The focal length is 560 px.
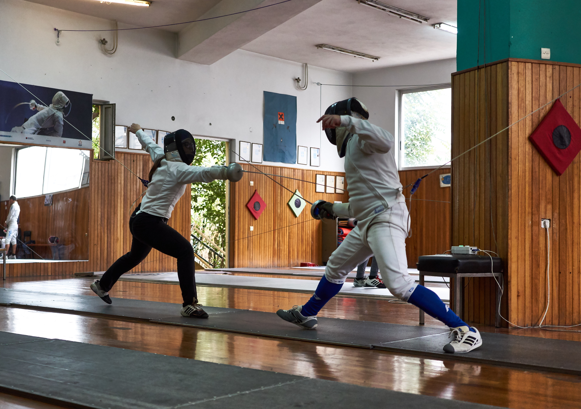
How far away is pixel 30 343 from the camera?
285cm

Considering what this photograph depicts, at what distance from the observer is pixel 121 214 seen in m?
8.88

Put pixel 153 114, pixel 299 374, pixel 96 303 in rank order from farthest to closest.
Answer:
pixel 153 114 → pixel 96 303 → pixel 299 374

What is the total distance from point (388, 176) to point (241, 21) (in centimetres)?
535

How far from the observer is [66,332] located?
3.23m

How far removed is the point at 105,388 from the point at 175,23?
774 cm

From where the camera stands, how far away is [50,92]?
7.98m

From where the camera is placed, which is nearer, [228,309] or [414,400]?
[414,400]

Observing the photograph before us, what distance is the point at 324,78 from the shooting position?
38.1ft

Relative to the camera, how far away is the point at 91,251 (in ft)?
27.9

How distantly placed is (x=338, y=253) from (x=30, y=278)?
566cm

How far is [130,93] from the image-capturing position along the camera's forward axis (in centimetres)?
883

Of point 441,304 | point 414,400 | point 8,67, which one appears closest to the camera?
point 414,400

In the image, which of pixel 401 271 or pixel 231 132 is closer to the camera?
pixel 401 271

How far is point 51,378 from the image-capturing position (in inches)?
83.8

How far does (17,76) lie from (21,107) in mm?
424

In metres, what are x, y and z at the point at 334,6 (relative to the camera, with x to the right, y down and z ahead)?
(0.65, -2.90, 8.24)

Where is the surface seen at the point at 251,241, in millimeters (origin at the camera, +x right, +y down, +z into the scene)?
(-731, 686, 10445)

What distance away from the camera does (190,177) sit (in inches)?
146

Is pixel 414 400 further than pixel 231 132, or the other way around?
pixel 231 132

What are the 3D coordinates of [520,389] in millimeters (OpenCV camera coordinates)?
(865, 696, 2111)

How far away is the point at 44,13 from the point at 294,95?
4782 millimetres

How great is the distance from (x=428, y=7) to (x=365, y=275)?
4177 millimetres
